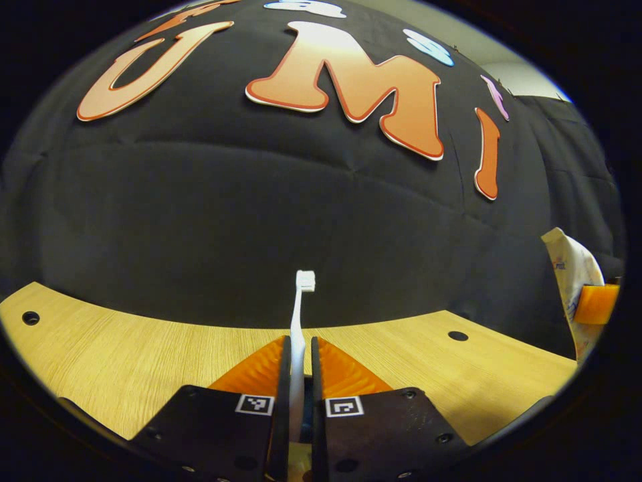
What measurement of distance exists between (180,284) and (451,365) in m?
0.493

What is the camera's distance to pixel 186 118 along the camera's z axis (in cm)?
19.7

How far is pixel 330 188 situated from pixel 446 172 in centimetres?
28.6

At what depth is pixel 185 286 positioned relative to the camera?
0.262 m

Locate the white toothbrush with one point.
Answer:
(297, 340)

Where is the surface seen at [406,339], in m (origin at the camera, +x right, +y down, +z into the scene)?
(0.186, 0.230, 0.380)

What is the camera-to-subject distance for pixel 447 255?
458 millimetres

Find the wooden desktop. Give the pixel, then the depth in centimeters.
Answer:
(139, 355), 16.8 centimeters

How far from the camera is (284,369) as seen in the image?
0.293 ft

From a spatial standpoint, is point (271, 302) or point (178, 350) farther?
point (271, 302)

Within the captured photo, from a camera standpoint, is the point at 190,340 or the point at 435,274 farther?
the point at 435,274

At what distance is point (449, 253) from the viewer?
0.458m

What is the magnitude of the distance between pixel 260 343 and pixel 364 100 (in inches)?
18.79

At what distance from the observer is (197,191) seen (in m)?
0.235

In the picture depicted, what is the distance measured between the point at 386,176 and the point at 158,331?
0.473m

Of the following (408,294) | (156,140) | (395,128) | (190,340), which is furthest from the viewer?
(408,294)

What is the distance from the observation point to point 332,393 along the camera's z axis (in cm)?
7.0

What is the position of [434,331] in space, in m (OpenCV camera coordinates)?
(0.280, 0.243, 0.421)

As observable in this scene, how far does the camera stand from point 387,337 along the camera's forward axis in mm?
383
